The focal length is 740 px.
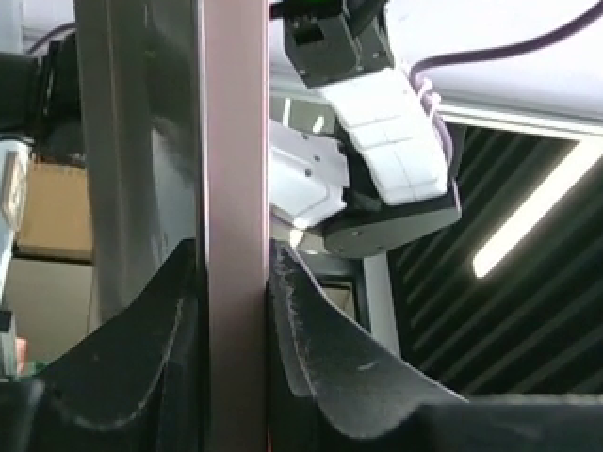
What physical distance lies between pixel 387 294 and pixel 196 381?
4169mm

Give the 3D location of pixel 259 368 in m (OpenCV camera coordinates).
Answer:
(-0.007, 0.022, 0.119)

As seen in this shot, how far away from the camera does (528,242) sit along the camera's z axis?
345.5 cm

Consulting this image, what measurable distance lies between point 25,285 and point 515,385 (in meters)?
2.537

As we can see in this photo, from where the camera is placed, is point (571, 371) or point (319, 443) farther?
point (571, 371)

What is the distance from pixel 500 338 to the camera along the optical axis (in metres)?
3.466

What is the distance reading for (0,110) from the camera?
1.634 feet

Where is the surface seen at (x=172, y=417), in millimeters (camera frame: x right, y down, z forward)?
(-13, 19, 75)

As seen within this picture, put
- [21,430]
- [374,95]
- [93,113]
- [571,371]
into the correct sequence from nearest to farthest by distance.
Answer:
[21,430] < [93,113] < [374,95] < [571,371]

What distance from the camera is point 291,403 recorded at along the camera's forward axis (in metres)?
0.079

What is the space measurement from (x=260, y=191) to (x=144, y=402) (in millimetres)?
51

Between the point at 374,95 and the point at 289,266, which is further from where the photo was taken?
the point at 374,95

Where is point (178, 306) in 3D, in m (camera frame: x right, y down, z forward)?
(-0.018, 0.011, 0.104)

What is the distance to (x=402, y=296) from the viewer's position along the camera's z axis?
13.946 ft

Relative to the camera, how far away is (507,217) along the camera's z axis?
366.2cm

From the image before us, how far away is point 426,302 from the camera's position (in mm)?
4150

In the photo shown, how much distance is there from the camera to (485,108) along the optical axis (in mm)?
1017

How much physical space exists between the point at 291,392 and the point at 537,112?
102.8cm

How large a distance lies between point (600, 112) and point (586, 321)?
213.0 centimetres

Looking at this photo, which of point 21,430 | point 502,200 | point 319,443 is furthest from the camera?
point 502,200

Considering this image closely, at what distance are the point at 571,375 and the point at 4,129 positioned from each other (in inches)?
117.04

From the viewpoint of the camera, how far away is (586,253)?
117.88 inches

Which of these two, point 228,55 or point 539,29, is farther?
point 539,29
